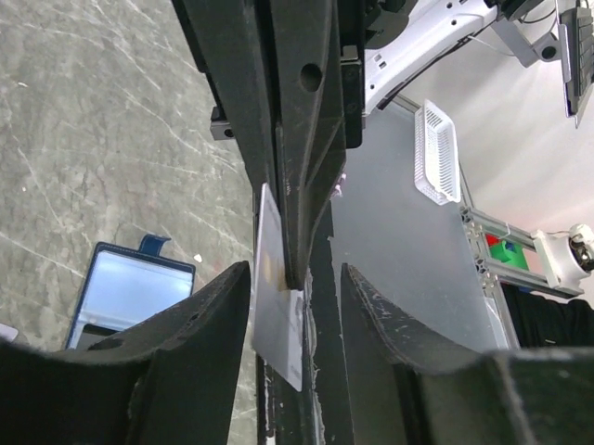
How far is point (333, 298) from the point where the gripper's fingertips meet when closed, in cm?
41.3

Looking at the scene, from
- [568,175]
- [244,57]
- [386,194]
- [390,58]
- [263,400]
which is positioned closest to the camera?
[244,57]

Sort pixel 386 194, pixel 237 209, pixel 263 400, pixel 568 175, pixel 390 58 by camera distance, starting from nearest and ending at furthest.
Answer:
pixel 263 400 < pixel 390 58 < pixel 237 209 < pixel 386 194 < pixel 568 175

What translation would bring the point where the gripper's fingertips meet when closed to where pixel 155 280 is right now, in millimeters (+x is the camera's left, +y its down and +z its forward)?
(144, 41, 266)

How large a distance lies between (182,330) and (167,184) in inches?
16.93

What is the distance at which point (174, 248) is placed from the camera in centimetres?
45.5

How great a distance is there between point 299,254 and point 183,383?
0.088 m

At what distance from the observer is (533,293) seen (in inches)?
37.37

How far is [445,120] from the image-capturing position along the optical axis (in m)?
0.939

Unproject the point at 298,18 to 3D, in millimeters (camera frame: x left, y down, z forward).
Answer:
(-1, -69, 135)

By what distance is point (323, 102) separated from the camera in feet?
0.525

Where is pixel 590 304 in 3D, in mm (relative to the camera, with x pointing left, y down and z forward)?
(-772, 216, 1014)

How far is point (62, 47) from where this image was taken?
0.489 meters

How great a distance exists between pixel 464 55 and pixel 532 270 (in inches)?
23.62

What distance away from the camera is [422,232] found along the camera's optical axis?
2.467 ft

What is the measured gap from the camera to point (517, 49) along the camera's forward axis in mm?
757

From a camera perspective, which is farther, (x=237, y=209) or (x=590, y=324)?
(x=590, y=324)

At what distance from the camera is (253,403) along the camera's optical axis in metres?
0.427

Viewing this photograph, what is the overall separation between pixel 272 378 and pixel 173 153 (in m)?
0.300

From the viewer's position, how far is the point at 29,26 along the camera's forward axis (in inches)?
18.76

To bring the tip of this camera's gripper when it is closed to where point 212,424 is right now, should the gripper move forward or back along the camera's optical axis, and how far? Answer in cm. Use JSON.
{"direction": "back", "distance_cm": 5.9}

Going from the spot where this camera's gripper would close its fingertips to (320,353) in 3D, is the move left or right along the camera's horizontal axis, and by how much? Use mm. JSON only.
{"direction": "right", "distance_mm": 31}

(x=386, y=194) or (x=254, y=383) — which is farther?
(x=386, y=194)

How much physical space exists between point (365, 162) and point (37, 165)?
20.28 inches

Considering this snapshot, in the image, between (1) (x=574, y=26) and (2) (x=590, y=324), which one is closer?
(1) (x=574, y=26)

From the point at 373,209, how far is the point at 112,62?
44.8 cm

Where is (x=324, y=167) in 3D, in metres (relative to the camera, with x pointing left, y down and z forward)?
(-0.012, -0.024, 0.172)
